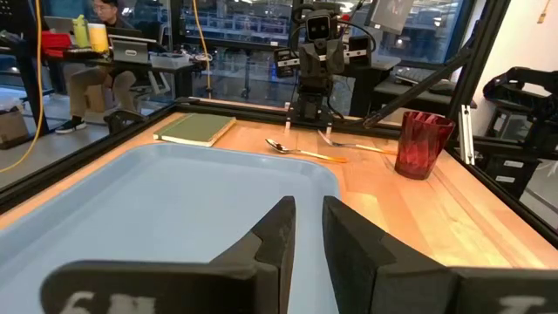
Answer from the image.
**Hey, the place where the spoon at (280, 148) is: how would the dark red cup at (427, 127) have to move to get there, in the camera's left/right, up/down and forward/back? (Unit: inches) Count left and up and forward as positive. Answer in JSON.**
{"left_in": 10.4, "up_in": -1.3, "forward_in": 3.6}

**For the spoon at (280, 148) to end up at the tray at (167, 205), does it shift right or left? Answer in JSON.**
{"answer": "left"}

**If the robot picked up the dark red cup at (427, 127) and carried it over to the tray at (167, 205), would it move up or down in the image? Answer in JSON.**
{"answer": "down"}

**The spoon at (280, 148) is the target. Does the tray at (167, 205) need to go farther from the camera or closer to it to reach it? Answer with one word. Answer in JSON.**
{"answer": "farther"}

